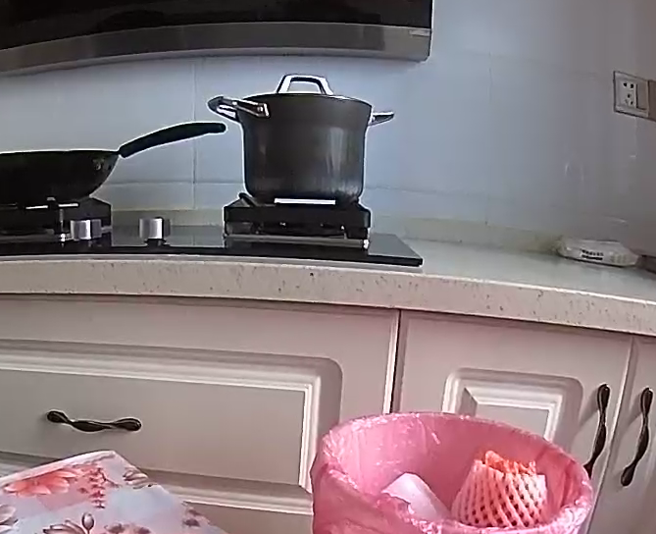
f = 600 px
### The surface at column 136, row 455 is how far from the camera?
The estimated depth of the surface at column 136, row 455 from the camera is 72.3cm.

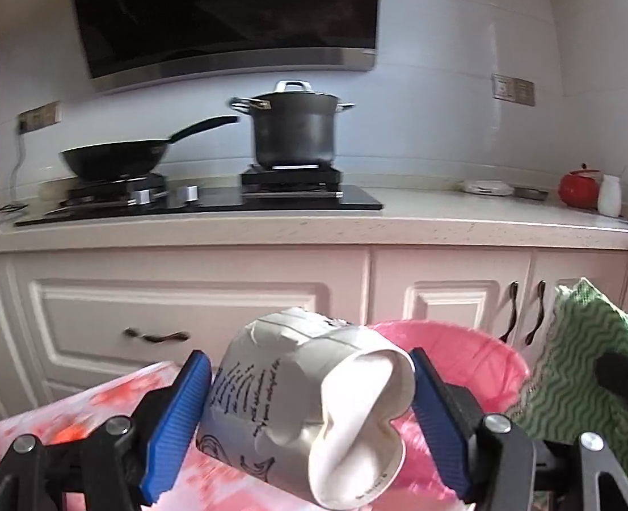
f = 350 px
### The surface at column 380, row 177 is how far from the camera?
The estimated depth of the surface at column 380, row 177 from the camera is 106.7cm.

